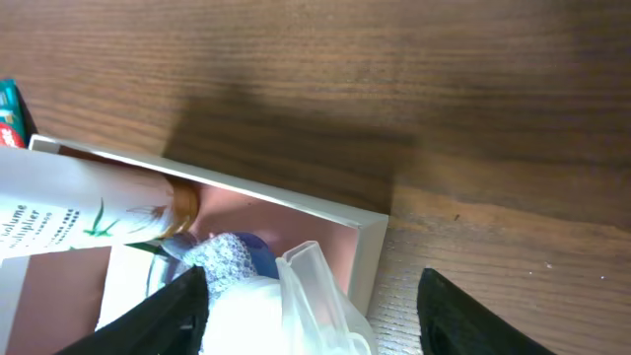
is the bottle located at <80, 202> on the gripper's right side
no
